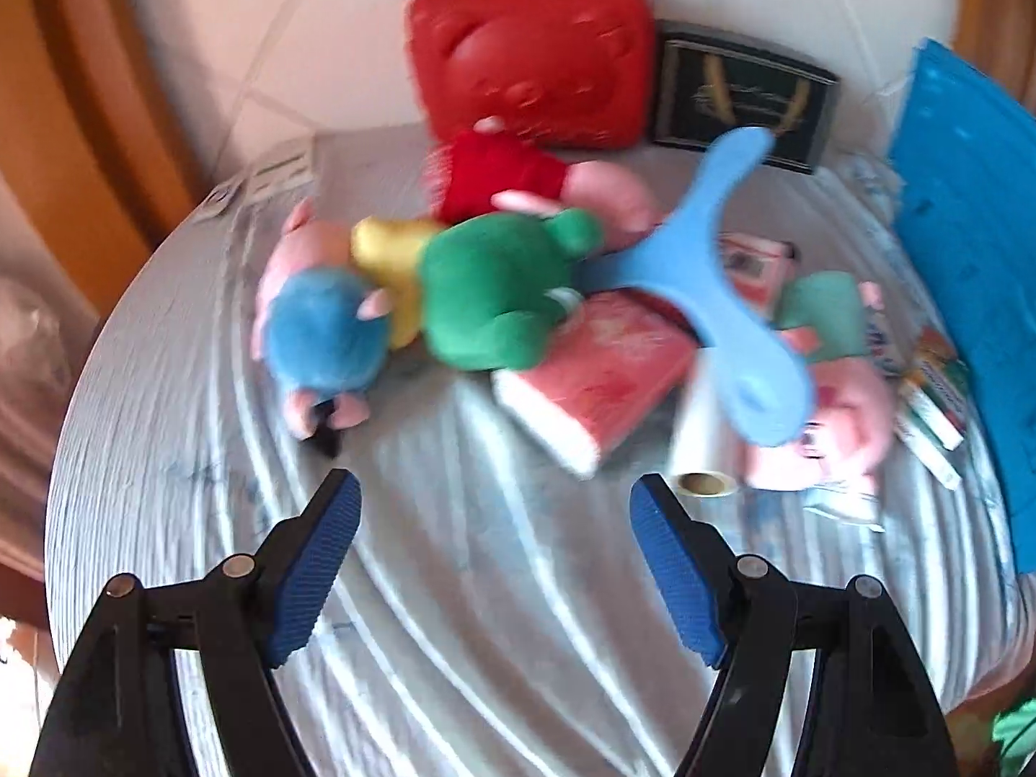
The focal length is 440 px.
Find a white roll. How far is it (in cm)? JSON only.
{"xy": [707, 453], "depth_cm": 24.4}
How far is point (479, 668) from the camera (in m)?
0.21
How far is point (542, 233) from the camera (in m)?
0.28
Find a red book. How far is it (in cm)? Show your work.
Location: (615, 359)
Edges: (556, 335), (644, 417)
Apparent span = √((644 - 556)² + (417 - 335)²) = 120 px
Real span ≈ 7.4 cm
Distance = focal length × real span / apparent span = 440 × 7.4 / 120 = 27.1 cm
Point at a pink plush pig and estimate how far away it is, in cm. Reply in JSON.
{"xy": [847, 437], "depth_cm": 19.5}
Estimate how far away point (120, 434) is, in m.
0.32
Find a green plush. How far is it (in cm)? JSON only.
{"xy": [491, 274], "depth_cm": 25.9}
